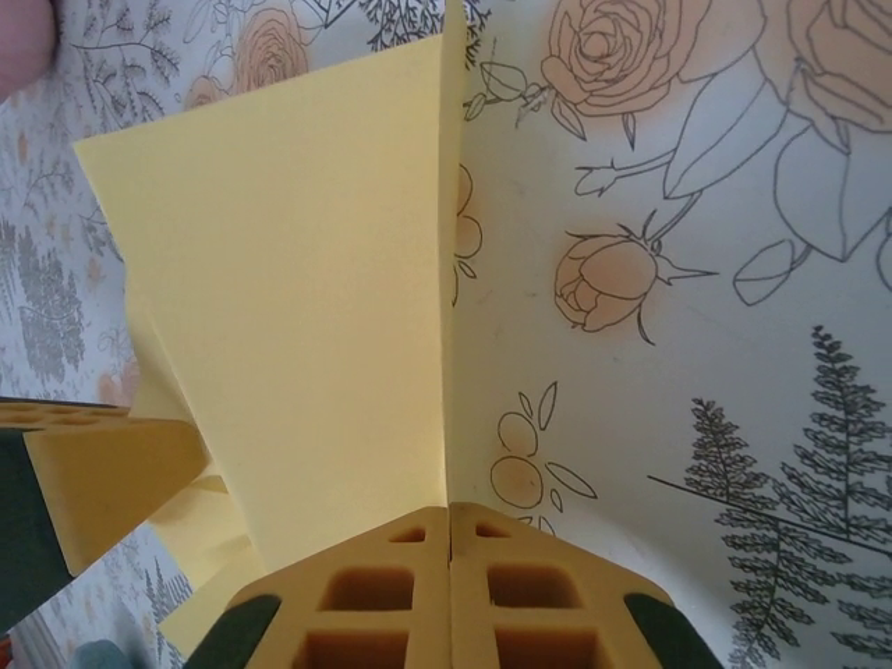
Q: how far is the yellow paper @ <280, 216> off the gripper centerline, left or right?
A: 3.5 centimeters to the left
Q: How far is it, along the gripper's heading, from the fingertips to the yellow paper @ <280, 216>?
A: 4.5 centimeters
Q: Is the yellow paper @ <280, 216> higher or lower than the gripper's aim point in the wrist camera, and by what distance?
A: 4.3 centimeters up
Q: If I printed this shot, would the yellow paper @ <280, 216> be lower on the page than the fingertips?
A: no
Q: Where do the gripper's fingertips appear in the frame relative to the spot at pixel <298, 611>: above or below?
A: above
